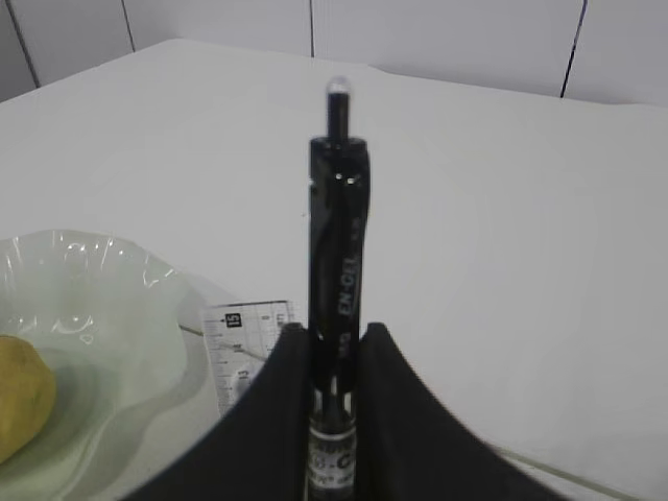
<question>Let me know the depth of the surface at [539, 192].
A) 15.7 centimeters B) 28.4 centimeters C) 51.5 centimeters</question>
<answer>C</answer>
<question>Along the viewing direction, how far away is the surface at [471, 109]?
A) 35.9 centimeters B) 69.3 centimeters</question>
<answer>B</answer>
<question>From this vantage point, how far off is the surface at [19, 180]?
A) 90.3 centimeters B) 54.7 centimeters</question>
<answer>B</answer>
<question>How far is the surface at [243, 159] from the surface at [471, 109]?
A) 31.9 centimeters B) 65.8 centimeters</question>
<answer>A</answer>
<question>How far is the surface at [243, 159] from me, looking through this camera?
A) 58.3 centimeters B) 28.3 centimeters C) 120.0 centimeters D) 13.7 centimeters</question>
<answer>A</answer>
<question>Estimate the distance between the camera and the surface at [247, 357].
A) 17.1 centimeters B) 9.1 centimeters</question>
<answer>A</answer>
